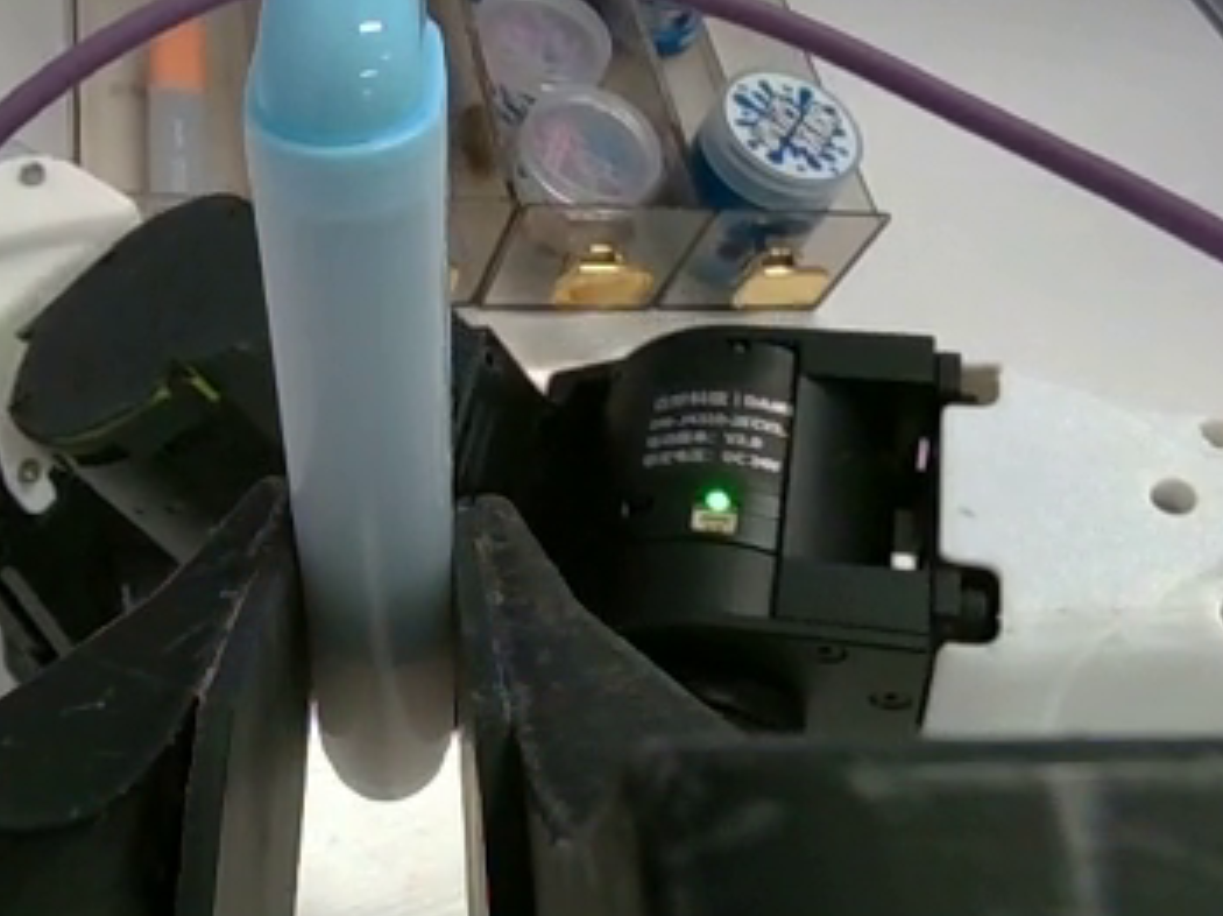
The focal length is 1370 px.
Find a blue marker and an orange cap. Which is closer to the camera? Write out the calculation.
Blue marker: pixel (347, 64), depth: about 8.9 cm
Orange cap: pixel (176, 75), depth: about 56.2 cm
Depths: 8.9 < 56.2
Answer: blue marker
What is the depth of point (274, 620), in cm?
10.3
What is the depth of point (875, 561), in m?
0.232
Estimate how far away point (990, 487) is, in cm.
22.8
